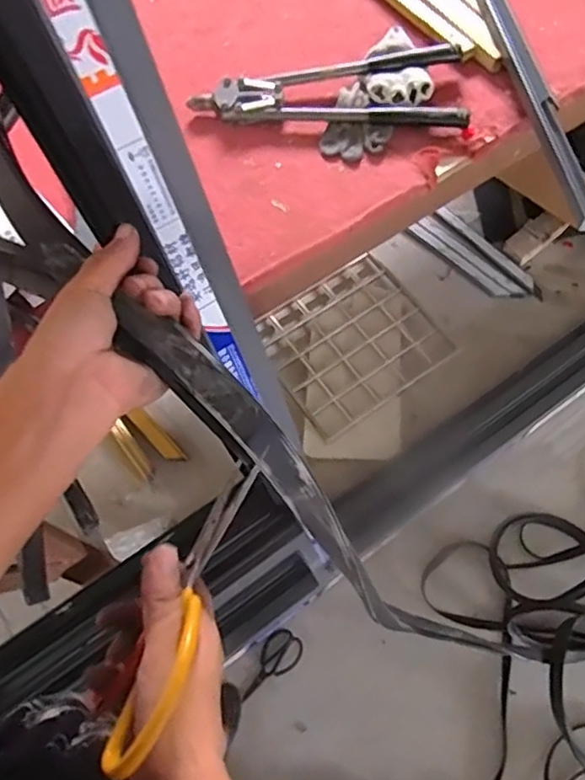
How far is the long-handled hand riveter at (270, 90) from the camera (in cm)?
89.1
